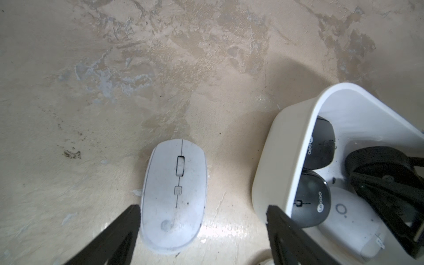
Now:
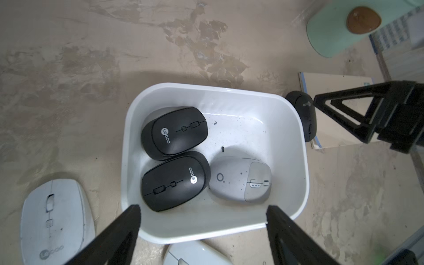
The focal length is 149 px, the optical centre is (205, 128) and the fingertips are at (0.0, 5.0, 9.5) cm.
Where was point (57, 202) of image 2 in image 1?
[187, 169]
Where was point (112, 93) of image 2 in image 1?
[255, 68]
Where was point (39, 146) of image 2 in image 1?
[173, 93]
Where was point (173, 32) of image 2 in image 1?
[327, 29]
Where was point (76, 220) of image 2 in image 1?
[200, 198]
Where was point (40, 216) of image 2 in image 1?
[170, 177]
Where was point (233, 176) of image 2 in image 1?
[359, 217]
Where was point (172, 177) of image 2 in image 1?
[300, 195]
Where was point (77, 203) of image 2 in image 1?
[203, 179]
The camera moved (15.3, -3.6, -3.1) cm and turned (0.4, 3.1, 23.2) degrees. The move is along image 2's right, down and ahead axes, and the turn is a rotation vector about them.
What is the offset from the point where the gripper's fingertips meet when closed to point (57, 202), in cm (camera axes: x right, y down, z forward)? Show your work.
Same point in image 1: (187, 169)
Lens distortion: small
With the camera's turn undone = (187, 169) rotated by (-0.4, -3.1, -23.2) degrees = (197, 176)
Shift in x = 197 - 57 = 140 px
Pixels from centre = 197 - 205 = -8 px
Depth = (focal length × move right - pixels from centre × move ahead) / shift = (149 × 15.3 - (-8) × (-3.1)) / 140 = (2279.7 - 24.8) / 140 = 2254.9 / 140 = 16.1 cm
Right of the camera ≈ -16.0 cm
Down from the camera ≈ 7.6 cm
Offset = (right, down, depth) - fingertips = (-16.0, 7.6, 16.1) - (0.0, 5.0, 9.5) = (-16.0, 2.6, 6.6) cm
Would the fingertips close on that exact spot? no
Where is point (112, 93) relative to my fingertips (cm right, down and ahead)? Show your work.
Same point in image 1: (255, 68)
Lens distortion: small
With the camera's turn undone = (255, 68) rotated by (-0.4, -3.1, -23.2) degrees = (219, 57)
Shift in x = 219 - 112 = 107 px
Pixels from centre = 219 - 205 = 14 px
Depth = (focal length × move right - pixels from centre × move ahead) / shift = (149 × 15.3 - 14 × (-3.1)) / 107 = (2279.7 - (-43.4)) / 107 = 2323.1 / 107 = 21.7 cm
Right of the camera ≈ -13.5 cm
Down from the camera ≈ -4.9 cm
Offset = (right, down, depth) - fingertips = (-13.5, -4.9, 21.7) - (0.0, 5.0, 9.5) = (-13.5, -9.9, 12.2) cm
Would the fingertips close on that exact spot? no
